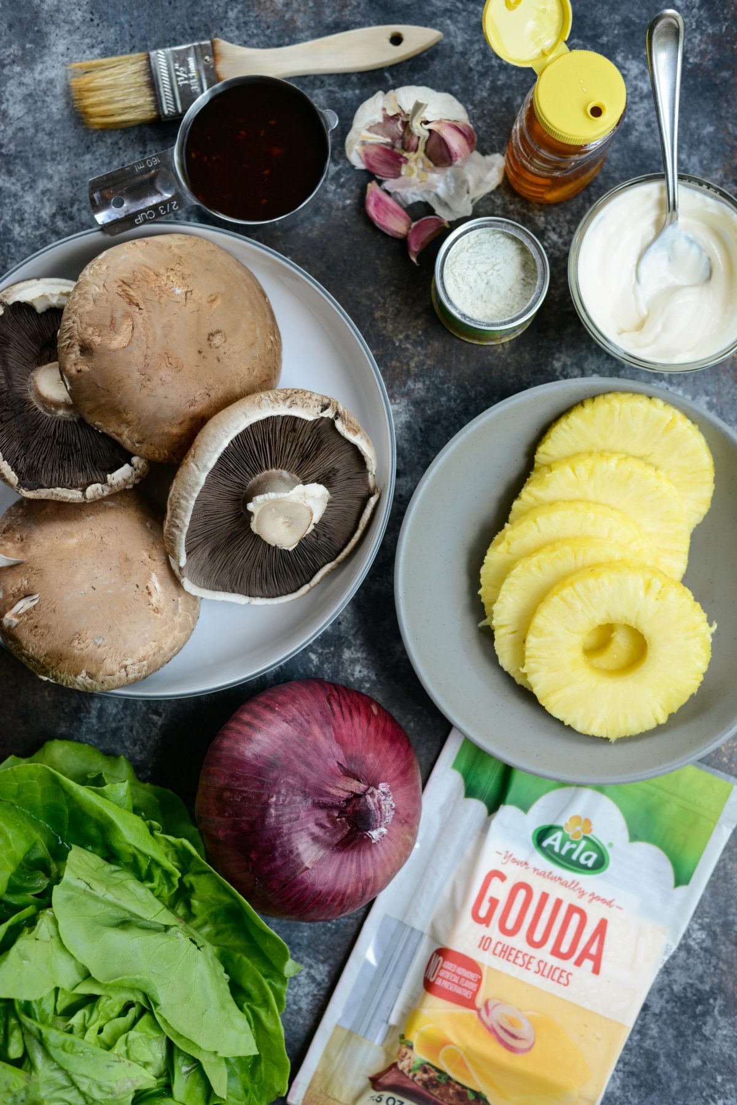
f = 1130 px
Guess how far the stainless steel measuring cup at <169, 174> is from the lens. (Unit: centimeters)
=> 53 centimeters
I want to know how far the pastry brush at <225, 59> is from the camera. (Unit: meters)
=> 0.55 meters
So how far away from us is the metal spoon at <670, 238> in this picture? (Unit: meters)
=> 0.53 meters
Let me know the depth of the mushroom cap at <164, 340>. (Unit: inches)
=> 18 inches
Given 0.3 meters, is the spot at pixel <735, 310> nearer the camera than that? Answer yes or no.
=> no
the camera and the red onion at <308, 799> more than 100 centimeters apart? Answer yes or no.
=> no
